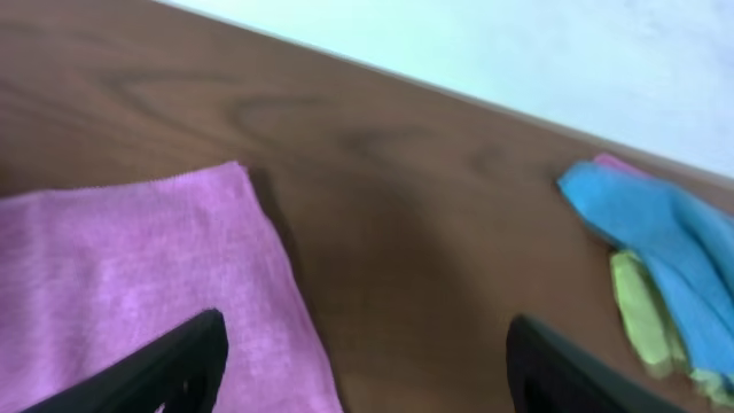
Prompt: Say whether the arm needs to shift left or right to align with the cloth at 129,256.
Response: left

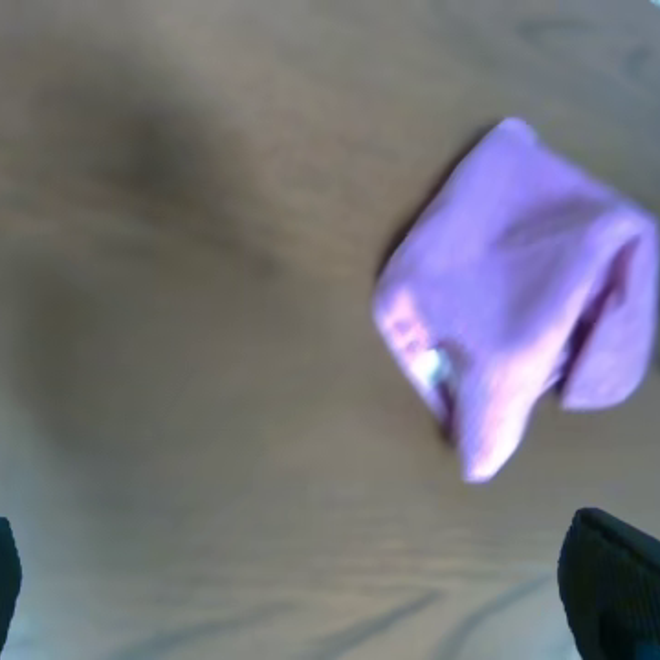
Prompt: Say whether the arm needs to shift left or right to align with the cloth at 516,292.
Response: right

